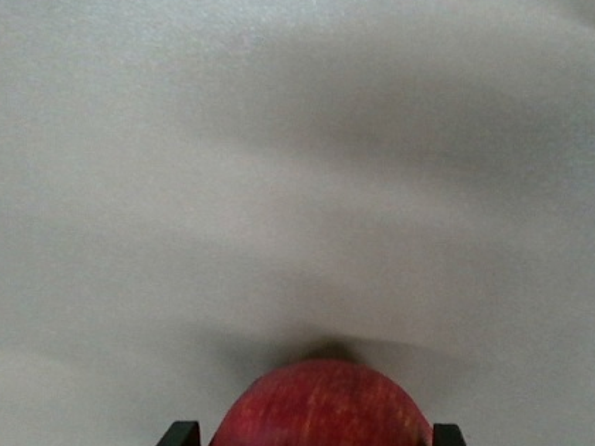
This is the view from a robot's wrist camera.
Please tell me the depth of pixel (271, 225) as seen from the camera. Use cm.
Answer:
about 17.9 centimeters
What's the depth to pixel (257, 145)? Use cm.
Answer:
about 17.2 centimeters
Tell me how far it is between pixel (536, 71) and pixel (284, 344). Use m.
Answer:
about 0.119 meters
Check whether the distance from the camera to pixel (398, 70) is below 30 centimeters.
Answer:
yes
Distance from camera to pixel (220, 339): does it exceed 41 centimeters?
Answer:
no
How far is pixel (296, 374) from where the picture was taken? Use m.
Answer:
about 0.154 meters
